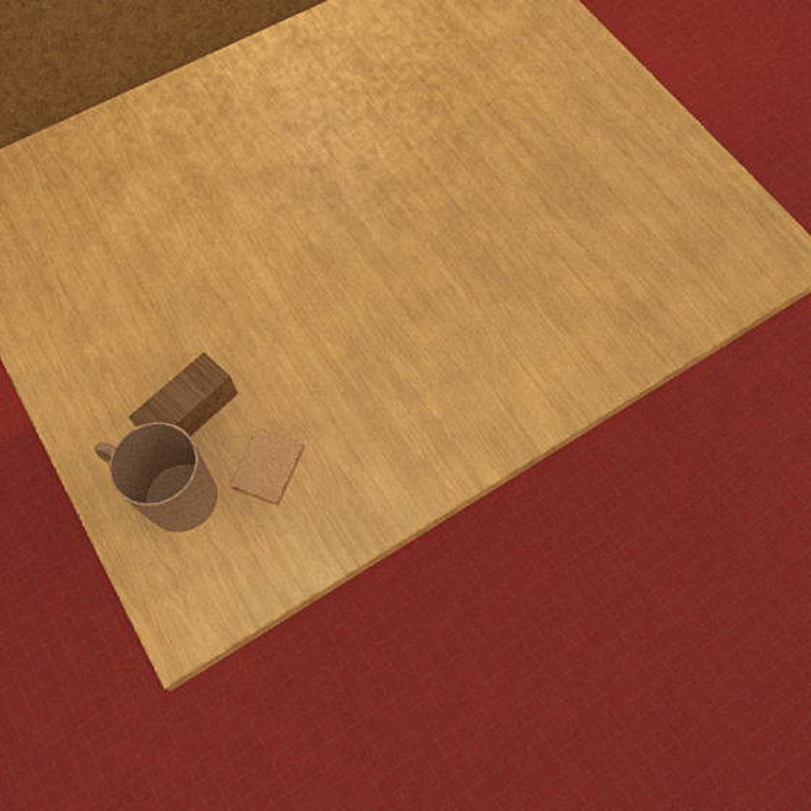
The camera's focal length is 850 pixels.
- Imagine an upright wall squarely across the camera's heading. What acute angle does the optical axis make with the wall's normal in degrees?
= 67
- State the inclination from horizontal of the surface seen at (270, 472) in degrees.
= 0
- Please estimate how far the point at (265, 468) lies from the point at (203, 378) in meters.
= 0.125
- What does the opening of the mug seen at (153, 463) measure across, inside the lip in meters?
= 0.085
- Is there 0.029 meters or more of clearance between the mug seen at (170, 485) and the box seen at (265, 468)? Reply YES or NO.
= NO
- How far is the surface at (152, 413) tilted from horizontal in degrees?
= 0
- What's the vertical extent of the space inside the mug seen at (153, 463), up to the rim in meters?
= 0.114
